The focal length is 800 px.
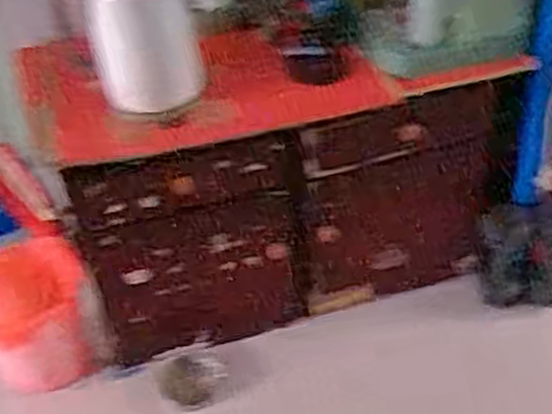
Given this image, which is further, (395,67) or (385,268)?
(385,268)

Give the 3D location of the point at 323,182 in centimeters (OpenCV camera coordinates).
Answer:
(8.7, -4.4, 145.1)

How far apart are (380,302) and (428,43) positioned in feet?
1.937

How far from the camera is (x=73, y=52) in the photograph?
130.2 cm

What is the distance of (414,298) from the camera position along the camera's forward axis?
5.587ft

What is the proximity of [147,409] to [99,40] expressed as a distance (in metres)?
0.746

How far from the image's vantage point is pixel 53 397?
1572 mm

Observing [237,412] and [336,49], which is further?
[237,412]

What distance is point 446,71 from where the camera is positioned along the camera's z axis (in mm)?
1379

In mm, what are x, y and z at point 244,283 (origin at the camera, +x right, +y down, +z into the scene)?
(-60, 148, 1532)

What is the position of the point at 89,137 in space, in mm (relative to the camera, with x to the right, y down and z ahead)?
(-323, -121, 1411)

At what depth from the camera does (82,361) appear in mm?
1556

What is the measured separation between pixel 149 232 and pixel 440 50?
1.982ft

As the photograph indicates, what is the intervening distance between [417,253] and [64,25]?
0.826 m

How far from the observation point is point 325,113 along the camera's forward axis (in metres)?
1.336

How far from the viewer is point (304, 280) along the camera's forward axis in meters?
1.576

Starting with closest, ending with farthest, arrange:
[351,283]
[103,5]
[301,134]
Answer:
[103,5]
[301,134]
[351,283]

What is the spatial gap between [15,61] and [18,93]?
0.219 feet

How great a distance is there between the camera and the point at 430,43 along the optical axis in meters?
1.376

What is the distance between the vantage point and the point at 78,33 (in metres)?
1.264

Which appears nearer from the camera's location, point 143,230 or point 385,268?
point 143,230

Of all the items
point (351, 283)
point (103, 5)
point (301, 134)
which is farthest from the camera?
point (351, 283)

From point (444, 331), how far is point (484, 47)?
0.657m
